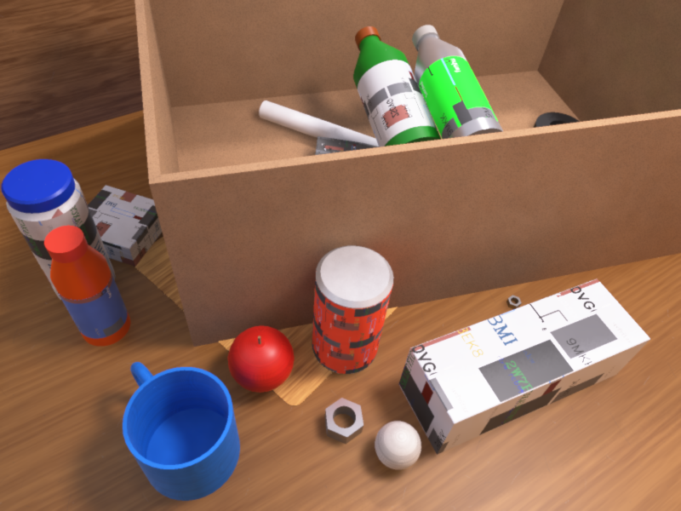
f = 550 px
1. distance from camera to the bottle @ <391, 93>, in cm?
61.5 centimetres or so.
2. Would you say the spot at <529, 255> or the ball @ <397, 444> is farther from the camera?
The spot at <529, 255> is the more distant one.
3. Depth to the box @ <517, 363>, please. Report lengths in cm.
About 48.0 centimetres from the camera.
4. How far off is the ball @ <397, 444> from the bottle @ <391, 93>, in cm?
I'd say 37.2 centimetres.
5. Can you tell me whether the mug @ <181, 431> or the spot at <672, 37> is closer to the camera?
The mug @ <181, 431> is in front.
6. Depth ordering question: the spot at <676, 71> in front of the spot at <207, 295> relative to the camera? Answer yes or no.
No.
